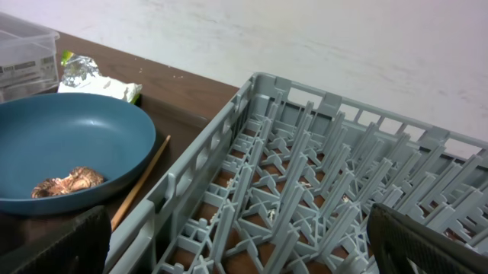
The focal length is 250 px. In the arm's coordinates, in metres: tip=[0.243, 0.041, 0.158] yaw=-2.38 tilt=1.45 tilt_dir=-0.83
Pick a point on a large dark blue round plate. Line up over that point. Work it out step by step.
Large dark blue round plate: pixel (69, 130)
Spot straight below the gripper: below the picture
Gap right in the picture ≈ -0.226 m
Gap up in the picture ≈ 0.237 m
Picture right, in the arm's axes = (cos(yaw), sin(yaw)) = (cos(-2.38), sin(-2.38)) = (-0.724, -0.690)
Picture up, in the arm's axes = (-sin(yaw), cos(yaw)) = (0.690, -0.724)
Move = gap right × picture right + gap up × picture up = -0.226 × (-0.724, -0.690) + 0.237 × (0.690, -0.724) = (0.327, -0.016) m
Goal = tip + move = (0.243, 0.041) + (0.327, -0.016) = (0.570, 0.025) m
Length of the move = √(0.327² + (-0.016)²) = 0.327 m
Lined up before the move (within 0.02 m)? 0.327 ≥ 0.02, so no
